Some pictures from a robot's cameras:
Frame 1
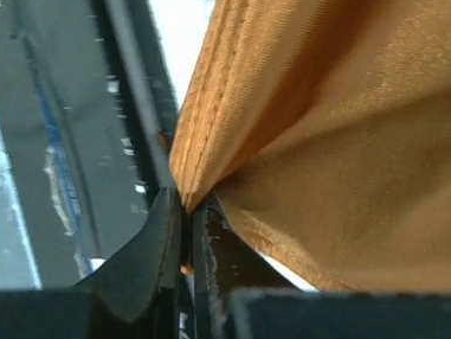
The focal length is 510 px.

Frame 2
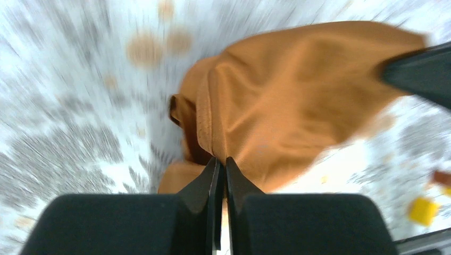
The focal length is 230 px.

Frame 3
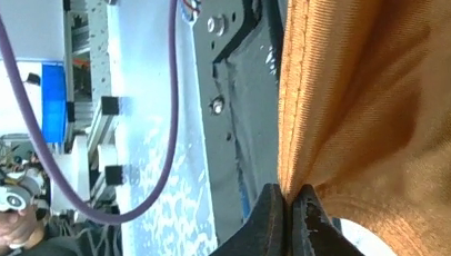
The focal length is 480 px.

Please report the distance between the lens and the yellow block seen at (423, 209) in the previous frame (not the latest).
It's 455 millimeters away.
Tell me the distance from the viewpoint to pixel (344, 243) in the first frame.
That's 161 millimeters.
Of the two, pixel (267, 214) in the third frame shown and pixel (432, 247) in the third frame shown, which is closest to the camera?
Looks like pixel (267, 214) in the third frame shown.
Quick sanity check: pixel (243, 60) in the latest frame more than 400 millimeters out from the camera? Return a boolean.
False
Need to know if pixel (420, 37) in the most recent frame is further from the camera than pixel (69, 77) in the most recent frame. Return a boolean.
False
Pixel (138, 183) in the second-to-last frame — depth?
About 295 millimeters from the camera.
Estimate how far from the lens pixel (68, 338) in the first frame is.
Depth: 33 millimeters.
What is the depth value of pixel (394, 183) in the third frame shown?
159 millimeters or so.
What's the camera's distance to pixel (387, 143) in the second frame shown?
About 421 millimeters.
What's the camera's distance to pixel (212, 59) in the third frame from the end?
Around 123 millimeters.
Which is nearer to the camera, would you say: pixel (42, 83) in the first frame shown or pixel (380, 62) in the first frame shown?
Closer: pixel (380, 62) in the first frame shown
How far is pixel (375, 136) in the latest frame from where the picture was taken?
158 millimeters, roughly.
